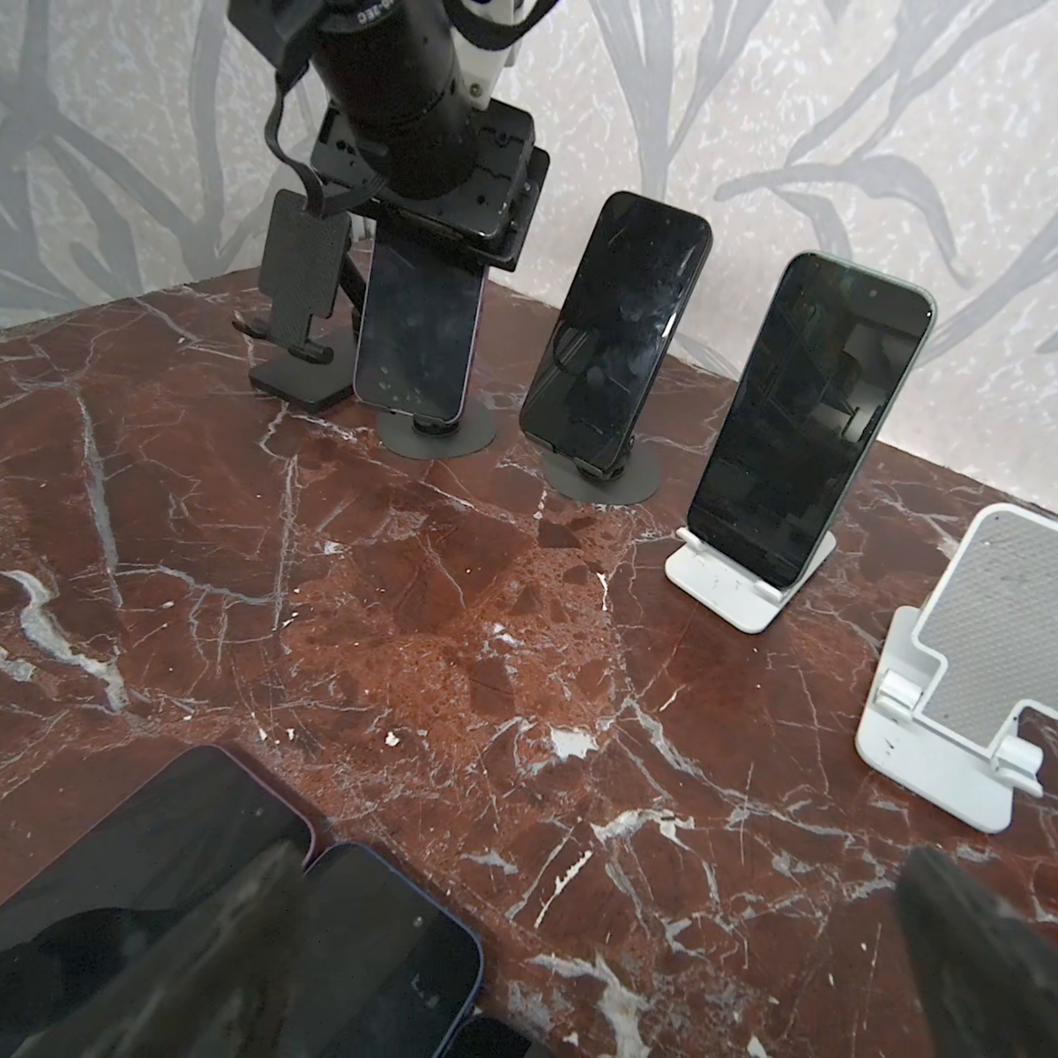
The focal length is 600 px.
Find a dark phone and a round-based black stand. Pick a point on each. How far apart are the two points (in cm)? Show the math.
Dark phone: at (425, 288), depth ≈ 36.4 cm
Round-based black stand: at (413, 443), depth ≈ 41.5 cm
Offset across the image ≈ 8.4 cm
Depth offset = 41.5 − 36.4 = 5.1 cm
Distance = √(offset across the image² + depth offset²) = √(8.4² + 5.1²) = 9.8 cm
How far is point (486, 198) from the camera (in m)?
0.303
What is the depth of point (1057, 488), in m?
0.475
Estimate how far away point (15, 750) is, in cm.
23.8
